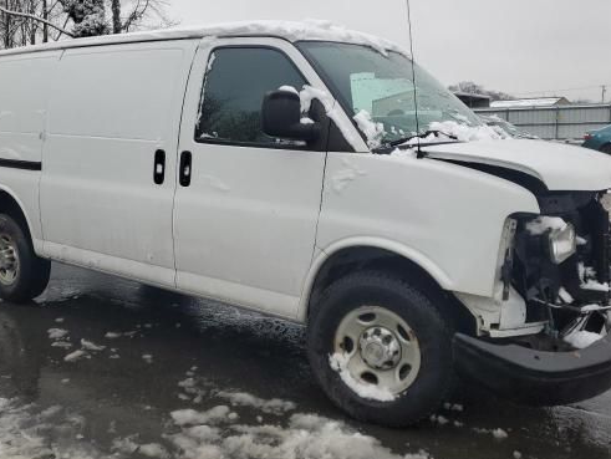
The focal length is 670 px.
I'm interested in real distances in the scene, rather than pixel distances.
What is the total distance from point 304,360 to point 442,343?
5.03ft

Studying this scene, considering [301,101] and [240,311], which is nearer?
[301,101]

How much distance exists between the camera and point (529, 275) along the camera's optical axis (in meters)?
3.37

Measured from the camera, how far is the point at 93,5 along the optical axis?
69.8 feet

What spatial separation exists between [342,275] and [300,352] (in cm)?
122

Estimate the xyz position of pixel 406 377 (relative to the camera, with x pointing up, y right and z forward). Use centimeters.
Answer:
(-78, 53, 355)

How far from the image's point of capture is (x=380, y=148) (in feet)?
11.8

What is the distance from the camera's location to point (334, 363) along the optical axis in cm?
373

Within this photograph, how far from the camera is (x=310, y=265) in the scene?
3.78 meters

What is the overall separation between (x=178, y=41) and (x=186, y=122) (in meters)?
0.60

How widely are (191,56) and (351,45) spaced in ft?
3.44

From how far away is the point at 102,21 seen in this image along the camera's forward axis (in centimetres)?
2098

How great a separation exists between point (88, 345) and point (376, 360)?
237 cm

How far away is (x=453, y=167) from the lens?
3344 mm

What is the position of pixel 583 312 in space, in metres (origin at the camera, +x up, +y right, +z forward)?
(-0.42, 1.40, 3.44)

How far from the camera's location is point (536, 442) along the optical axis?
3609mm

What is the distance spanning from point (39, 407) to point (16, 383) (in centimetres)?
45

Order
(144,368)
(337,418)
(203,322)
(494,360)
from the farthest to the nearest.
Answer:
(203,322) > (144,368) > (337,418) > (494,360)

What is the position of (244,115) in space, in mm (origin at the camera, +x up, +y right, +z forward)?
(702, -374, 4080)

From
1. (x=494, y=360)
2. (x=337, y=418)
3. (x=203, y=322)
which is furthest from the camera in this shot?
(x=203, y=322)

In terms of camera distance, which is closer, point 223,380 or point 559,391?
point 559,391

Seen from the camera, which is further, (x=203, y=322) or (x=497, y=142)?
(x=203, y=322)

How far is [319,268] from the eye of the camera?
376 centimetres
